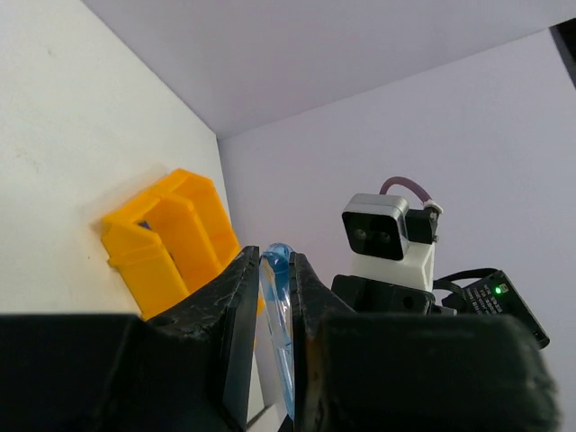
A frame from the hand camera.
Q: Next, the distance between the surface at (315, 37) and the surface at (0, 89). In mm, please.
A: 558 millimeters
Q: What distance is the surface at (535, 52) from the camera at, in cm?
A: 84.6 centimeters
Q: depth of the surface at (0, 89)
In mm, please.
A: 359 millimeters
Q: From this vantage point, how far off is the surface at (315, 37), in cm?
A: 72.0 centimeters
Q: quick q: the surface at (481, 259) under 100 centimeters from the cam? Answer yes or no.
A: yes
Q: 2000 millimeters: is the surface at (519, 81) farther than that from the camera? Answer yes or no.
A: no
